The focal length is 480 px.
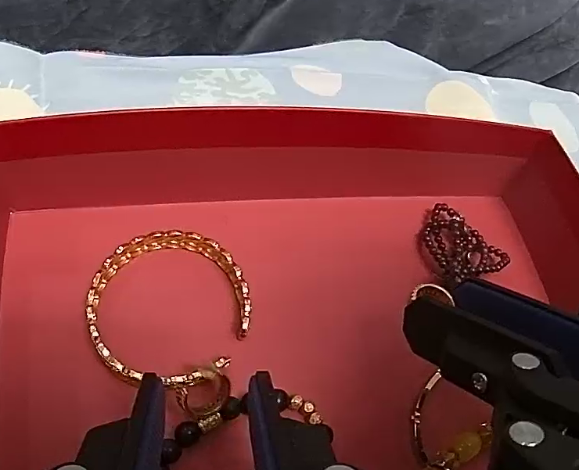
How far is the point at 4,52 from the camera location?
21.2 centimetres

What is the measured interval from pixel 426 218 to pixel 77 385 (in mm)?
159

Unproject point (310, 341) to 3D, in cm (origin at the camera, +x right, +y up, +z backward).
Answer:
(0.8, -3.7, -16.8)

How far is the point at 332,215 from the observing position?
20.1 cm

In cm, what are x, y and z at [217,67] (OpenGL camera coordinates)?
(-3.5, 8.8, -24.0)

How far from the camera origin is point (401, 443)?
0.505 ft

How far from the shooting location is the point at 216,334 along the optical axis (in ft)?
0.527

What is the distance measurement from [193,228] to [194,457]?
0.281 ft

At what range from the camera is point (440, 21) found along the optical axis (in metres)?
0.716

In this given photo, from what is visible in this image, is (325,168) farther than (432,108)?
No

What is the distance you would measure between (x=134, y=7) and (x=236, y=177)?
503 millimetres

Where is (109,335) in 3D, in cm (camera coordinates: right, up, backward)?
(-6.0, -3.4, -15.1)

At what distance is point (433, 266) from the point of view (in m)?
0.199

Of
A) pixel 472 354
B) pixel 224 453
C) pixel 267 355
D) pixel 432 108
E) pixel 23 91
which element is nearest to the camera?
pixel 472 354

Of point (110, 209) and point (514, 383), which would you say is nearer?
point (514, 383)

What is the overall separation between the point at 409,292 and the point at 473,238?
1.76 inches

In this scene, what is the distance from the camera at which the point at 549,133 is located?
19.8cm

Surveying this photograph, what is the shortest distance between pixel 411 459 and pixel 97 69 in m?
0.231

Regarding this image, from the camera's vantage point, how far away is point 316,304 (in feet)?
0.579

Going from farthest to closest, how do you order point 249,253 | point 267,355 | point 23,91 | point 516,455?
1. point 23,91
2. point 249,253
3. point 267,355
4. point 516,455

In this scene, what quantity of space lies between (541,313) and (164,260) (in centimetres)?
12.9

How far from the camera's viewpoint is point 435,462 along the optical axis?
15.0cm

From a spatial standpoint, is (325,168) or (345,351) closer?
(345,351)
